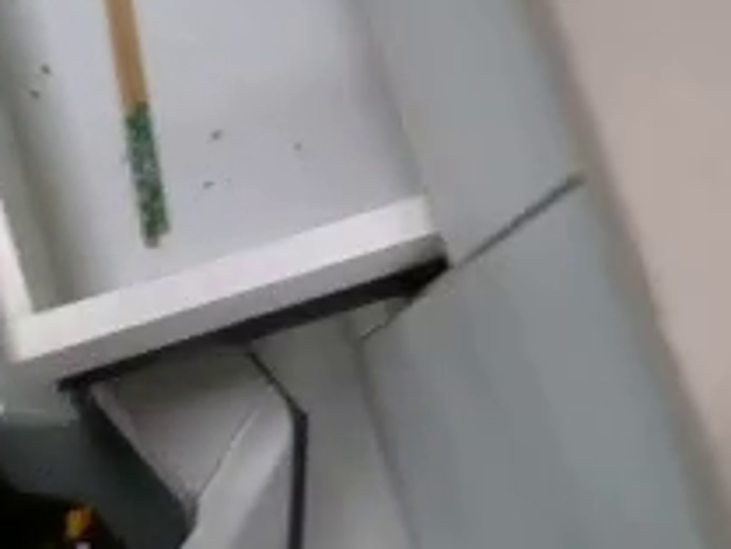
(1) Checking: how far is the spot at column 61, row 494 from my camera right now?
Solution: 0.775 m
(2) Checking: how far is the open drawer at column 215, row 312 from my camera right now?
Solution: 0.515 m
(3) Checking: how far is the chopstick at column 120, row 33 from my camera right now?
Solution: 0.648 m
